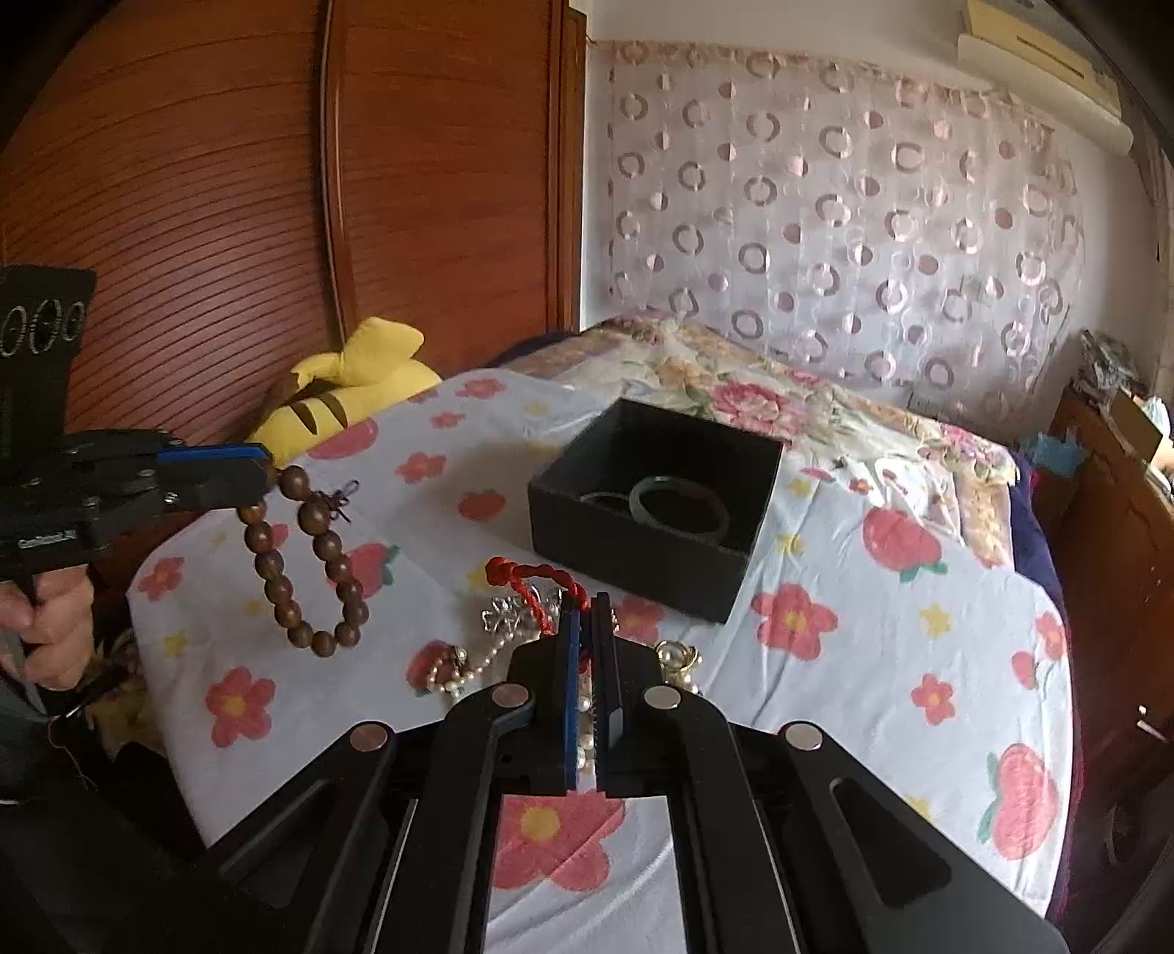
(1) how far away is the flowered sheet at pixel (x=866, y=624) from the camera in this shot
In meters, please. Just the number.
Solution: 0.234
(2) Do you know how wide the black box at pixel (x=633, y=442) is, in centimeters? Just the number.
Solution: 14.2
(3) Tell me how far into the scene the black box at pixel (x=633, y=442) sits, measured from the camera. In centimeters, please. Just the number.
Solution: 34.1
